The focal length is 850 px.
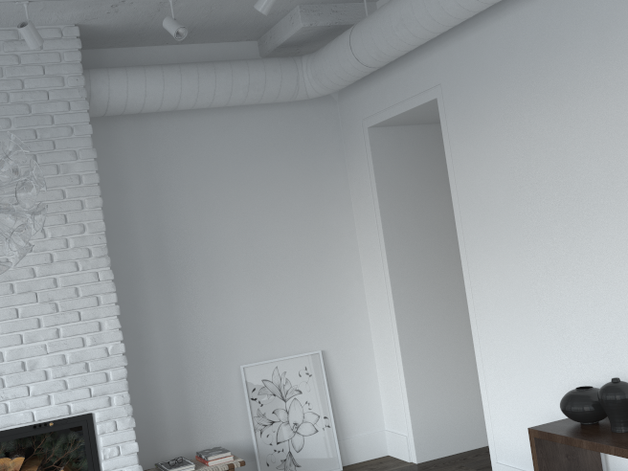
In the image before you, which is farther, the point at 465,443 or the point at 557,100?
the point at 465,443

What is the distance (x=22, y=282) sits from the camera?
4.95 metres

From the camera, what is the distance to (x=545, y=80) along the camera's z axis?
14.4ft

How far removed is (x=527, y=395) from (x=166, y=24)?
291 centimetres

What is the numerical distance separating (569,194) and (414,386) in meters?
2.31

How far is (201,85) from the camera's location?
5.61m

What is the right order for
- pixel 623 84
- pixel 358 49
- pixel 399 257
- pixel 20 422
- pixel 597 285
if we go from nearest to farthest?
pixel 623 84
pixel 597 285
pixel 20 422
pixel 358 49
pixel 399 257

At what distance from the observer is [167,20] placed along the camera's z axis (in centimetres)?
472

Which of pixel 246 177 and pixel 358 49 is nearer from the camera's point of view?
pixel 358 49

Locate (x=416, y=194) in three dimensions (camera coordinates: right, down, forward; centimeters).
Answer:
(75, -30, 629)

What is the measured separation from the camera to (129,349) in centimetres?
576

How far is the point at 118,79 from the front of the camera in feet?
17.7

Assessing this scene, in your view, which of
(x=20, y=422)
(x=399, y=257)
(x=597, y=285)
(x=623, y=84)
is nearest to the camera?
(x=623, y=84)

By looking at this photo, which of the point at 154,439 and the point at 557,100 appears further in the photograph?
the point at 154,439

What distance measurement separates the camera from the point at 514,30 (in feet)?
14.9

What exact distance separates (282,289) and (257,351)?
49 cm

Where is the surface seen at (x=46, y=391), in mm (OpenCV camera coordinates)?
(-1593, 927, 4957)

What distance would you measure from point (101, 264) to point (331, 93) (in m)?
2.35

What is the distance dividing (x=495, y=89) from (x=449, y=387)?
244 cm

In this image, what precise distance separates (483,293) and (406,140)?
5.29 ft

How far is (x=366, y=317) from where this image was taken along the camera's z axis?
21.3 ft

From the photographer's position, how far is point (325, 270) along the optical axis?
639cm

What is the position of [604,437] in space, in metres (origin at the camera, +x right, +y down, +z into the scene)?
(1.27, 0.89, 3.80)
